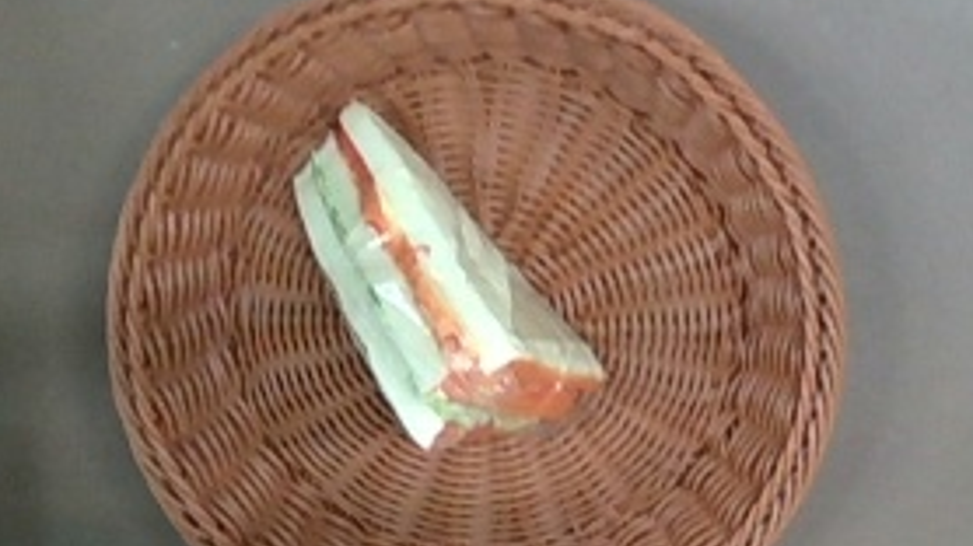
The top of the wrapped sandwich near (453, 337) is 13 centimetres above the table.
